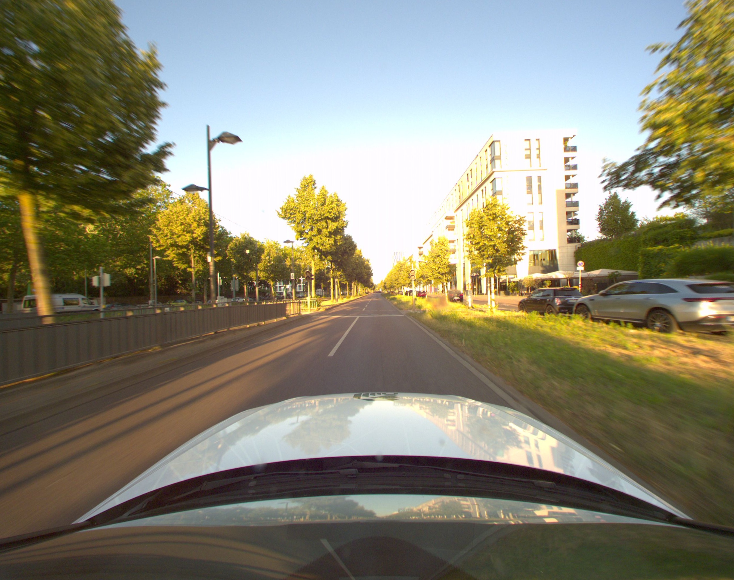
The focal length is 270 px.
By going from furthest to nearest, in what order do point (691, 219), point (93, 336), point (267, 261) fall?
1. point (267, 261)
2. point (691, 219)
3. point (93, 336)

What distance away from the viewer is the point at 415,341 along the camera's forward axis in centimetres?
810

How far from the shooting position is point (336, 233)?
2327 cm

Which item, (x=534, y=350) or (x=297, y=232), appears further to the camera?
(x=297, y=232)

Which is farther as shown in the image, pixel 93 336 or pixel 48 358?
pixel 93 336

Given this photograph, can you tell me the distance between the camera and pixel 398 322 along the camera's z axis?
1322 centimetres

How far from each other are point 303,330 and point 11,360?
7.74 meters

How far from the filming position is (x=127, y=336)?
5420 mm

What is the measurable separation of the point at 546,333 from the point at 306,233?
22485 millimetres

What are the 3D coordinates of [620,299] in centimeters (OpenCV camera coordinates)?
(818, 35, 904)

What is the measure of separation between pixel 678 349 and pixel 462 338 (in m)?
4.14

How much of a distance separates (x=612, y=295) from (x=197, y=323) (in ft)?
43.2

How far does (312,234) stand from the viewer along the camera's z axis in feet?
73.5

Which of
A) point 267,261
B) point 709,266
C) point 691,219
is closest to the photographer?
point 709,266

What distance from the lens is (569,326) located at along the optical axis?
8.83 meters

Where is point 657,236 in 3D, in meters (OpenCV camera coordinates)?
(25.98, -4.68, 24.97)

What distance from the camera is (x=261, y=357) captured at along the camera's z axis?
659cm

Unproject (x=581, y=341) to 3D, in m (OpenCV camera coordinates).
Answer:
(4.85, 1.21, 6.36)

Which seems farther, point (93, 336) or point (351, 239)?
point (351, 239)

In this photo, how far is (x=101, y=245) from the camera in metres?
25.9

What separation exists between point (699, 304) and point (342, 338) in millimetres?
9585

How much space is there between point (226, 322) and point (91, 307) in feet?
113

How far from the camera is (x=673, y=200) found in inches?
207
